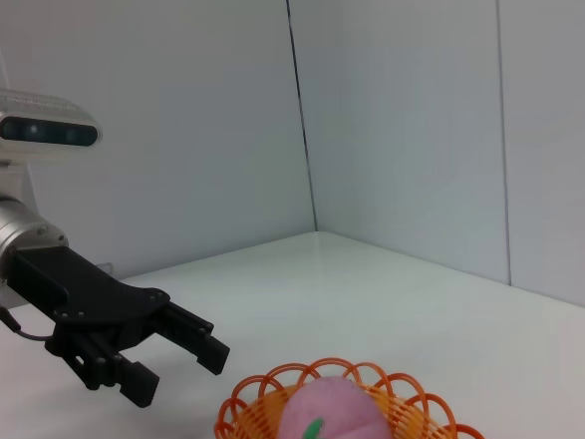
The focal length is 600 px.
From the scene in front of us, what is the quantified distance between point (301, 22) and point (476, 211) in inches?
14.91

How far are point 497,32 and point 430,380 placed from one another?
0.305 m

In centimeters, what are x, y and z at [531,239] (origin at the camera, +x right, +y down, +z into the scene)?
(22.1, 1.9, 56.0)

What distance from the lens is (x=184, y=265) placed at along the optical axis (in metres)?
0.838

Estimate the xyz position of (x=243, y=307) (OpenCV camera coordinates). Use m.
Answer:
(-0.052, 0.095, 0.646)

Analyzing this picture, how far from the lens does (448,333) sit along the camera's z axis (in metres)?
0.518

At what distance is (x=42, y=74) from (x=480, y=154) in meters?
0.530

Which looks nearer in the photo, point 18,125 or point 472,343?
point 18,125

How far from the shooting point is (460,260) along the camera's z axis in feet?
2.165

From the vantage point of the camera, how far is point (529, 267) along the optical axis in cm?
57.2

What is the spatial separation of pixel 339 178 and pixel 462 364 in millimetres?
422

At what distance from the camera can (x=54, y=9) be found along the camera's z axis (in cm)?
74.4

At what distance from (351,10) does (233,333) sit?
40.3 cm

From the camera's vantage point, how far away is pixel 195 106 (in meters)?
0.832

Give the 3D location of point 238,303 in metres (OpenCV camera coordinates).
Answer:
(-0.059, 0.093, 0.662)

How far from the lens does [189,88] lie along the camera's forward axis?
82.4cm

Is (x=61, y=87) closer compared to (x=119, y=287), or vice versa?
(x=119, y=287)

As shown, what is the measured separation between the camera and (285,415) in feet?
1.150

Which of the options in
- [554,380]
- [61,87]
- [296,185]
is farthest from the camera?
[296,185]

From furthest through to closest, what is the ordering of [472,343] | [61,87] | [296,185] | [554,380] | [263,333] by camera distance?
[296,185], [61,87], [263,333], [472,343], [554,380]

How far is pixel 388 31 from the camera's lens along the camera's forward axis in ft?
2.189

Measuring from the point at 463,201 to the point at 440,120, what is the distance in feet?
0.285
